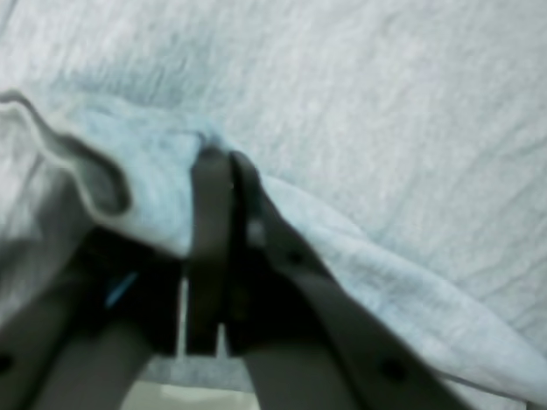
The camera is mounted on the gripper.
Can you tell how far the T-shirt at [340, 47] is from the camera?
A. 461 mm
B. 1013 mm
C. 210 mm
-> C
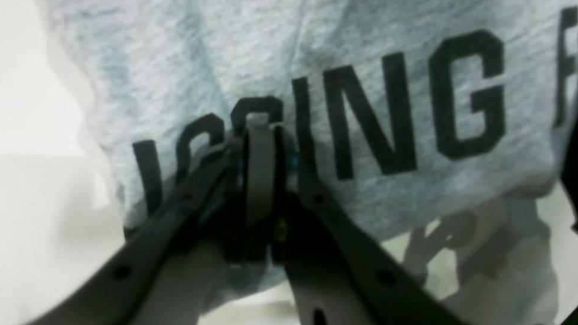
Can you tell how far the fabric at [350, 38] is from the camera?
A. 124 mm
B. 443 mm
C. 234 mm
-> A
